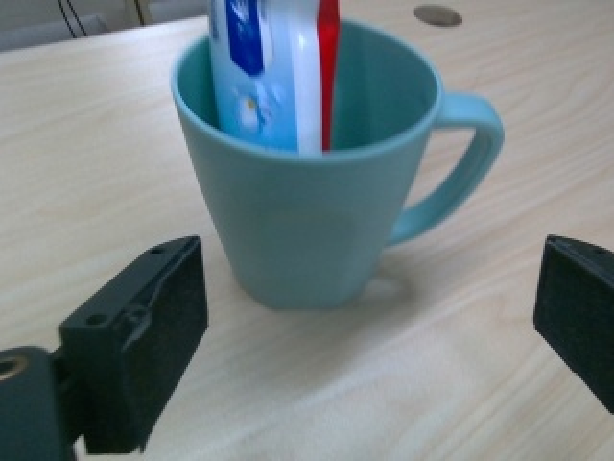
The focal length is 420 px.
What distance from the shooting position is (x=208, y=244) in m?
0.219

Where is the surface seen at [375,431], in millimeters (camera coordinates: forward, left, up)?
(164, -27, -80)

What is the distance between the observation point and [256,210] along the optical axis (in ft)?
0.465

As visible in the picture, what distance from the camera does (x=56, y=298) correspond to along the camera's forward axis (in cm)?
19.6

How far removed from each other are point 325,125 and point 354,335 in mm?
95

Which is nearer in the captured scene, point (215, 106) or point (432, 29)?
point (215, 106)

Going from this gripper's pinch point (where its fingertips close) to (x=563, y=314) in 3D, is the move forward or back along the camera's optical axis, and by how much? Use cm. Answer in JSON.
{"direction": "back", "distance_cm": 2.9}

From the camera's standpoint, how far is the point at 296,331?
0.190m

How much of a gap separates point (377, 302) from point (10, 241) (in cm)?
18.4

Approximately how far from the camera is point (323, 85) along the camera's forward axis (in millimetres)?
146

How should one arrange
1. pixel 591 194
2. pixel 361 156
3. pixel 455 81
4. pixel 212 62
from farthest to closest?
pixel 455 81 > pixel 591 194 > pixel 212 62 > pixel 361 156

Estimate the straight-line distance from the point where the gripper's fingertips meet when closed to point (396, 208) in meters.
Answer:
0.049

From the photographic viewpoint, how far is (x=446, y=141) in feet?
0.916

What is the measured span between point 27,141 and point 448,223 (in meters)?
0.255

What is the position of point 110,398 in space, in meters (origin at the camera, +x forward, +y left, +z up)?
(0.067, 0.031, -0.027)

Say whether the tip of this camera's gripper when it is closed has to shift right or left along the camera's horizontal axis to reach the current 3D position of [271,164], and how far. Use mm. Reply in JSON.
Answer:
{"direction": "left", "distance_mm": 26}

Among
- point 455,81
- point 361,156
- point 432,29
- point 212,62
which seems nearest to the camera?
point 361,156

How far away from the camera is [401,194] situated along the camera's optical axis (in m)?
0.151

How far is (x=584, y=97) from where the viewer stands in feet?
1.062

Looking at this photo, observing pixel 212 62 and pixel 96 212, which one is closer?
pixel 212 62

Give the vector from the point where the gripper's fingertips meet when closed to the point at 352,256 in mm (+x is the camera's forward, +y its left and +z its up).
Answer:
(52, -2, -3)

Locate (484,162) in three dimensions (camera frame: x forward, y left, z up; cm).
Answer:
(16.4, -7.2, 2.8)

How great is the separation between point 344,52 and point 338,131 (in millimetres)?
38

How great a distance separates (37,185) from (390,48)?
20.2 cm

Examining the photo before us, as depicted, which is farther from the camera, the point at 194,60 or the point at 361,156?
the point at 194,60

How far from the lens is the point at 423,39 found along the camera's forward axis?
36.9cm

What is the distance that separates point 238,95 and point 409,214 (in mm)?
98
